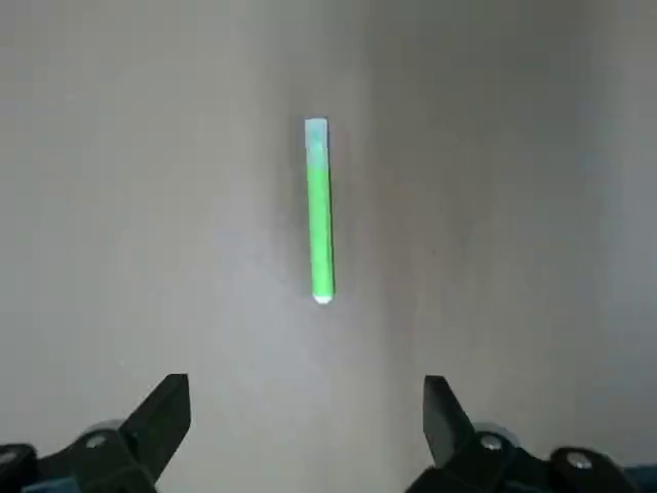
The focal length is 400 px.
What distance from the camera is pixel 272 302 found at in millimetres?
309

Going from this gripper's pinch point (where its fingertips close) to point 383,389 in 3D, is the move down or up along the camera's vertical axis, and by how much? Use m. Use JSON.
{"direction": "down", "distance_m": 0.060}

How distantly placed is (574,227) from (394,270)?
133mm

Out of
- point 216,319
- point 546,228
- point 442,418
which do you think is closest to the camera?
point 442,418

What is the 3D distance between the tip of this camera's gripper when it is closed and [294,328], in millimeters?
158

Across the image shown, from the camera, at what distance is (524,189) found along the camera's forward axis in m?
0.282

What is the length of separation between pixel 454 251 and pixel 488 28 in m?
0.152

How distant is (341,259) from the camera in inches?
11.79

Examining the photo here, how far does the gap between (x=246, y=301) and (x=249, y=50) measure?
180 mm

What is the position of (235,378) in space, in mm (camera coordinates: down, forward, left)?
(103, 324, 77)

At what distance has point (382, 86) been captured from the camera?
272 millimetres

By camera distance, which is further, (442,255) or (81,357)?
(81,357)

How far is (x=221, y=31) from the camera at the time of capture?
0.881ft

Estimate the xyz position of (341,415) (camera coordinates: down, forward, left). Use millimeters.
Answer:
(135, 328, -9)

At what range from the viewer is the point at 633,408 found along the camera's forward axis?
315 mm

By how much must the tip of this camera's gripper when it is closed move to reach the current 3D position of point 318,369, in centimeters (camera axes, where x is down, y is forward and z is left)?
(4.3, 16.3, 0.1)

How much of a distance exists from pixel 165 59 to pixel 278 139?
0.310 ft

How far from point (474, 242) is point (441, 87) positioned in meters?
0.112

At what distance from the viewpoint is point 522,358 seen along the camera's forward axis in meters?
0.310

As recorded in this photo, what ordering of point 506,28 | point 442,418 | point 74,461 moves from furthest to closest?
1. point 506,28
2. point 442,418
3. point 74,461

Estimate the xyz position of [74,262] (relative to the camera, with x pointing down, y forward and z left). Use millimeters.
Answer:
(8, 308, 200)

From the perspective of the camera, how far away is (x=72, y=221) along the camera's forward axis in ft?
0.988

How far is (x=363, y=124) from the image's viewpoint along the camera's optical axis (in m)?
0.278

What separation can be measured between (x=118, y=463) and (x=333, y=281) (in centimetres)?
22.3

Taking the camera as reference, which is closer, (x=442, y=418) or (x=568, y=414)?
(x=442, y=418)

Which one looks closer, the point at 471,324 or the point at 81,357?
the point at 471,324

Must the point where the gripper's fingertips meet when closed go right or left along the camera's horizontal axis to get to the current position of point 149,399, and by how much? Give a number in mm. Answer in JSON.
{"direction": "left", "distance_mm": 46}
